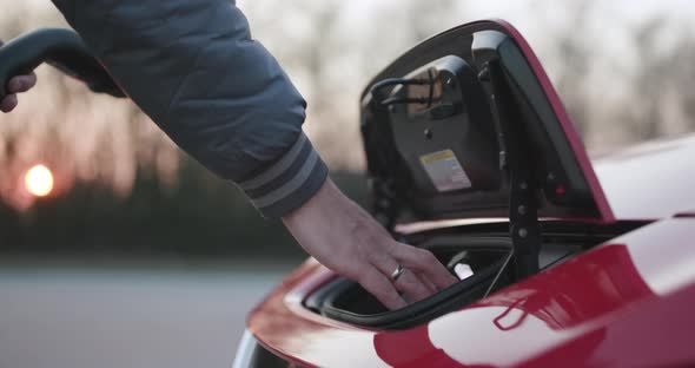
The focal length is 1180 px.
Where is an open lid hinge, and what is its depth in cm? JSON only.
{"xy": [514, 173], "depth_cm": 132.3}
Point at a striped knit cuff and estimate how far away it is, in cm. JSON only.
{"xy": [288, 181], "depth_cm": 125.6}
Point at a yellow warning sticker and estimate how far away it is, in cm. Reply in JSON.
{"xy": [445, 171], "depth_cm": 156.9}
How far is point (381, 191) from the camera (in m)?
1.80
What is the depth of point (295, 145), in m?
1.25
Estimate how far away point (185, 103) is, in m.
1.21
